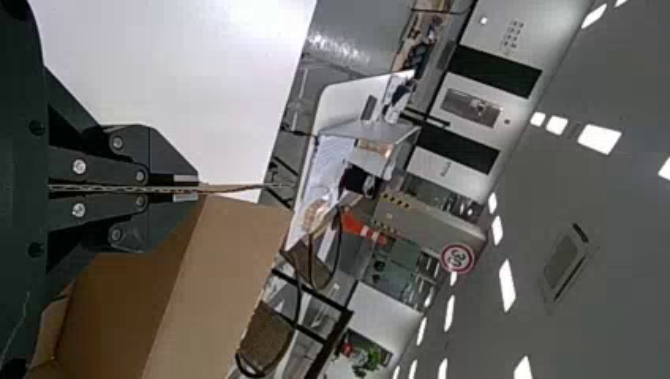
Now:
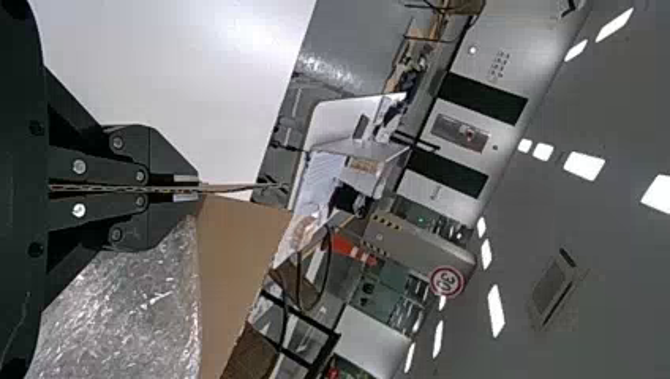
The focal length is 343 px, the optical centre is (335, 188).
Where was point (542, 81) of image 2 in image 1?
[557, 50]
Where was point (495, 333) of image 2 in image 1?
[506, 308]
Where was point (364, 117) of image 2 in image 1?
[372, 98]
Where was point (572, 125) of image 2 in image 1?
[588, 96]
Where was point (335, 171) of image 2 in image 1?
[344, 153]
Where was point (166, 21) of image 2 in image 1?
[173, 21]
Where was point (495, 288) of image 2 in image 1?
[506, 263]
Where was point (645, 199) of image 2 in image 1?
[663, 171]
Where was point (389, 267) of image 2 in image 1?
[400, 245]
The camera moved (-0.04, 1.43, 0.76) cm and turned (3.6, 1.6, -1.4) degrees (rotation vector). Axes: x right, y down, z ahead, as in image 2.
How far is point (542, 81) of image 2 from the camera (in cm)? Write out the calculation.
Match in image 1: (557, 50)
Lens distortion: small
Without the rotation = (557, 50) rotated by (-3.6, -1.6, 1.4) degrees = (542, 82)
Shift in y = 82 − 81 = 1 px, too small to triangulate
Estimated depth ≈ 885.1 cm
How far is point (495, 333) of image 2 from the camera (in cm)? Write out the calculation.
Match in image 1: (506, 308)
Lens distortion: small
Without the rotation = (506, 308) rotated by (-3.6, -1.6, 1.4) degrees = (495, 335)
Shift in y = 335 − 333 = 2 px, too small to triangulate
Estimated depth ≈ 478.4 cm
